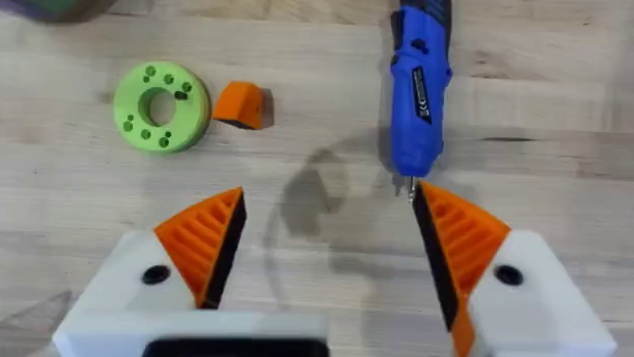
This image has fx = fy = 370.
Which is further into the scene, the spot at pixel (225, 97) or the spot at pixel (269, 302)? The spot at pixel (269, 302).
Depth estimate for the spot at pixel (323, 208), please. 14.8 in.
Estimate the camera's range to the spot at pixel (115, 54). 14.9 in.
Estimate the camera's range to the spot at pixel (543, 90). 14.1 in.
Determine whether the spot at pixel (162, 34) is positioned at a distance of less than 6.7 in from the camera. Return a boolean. False
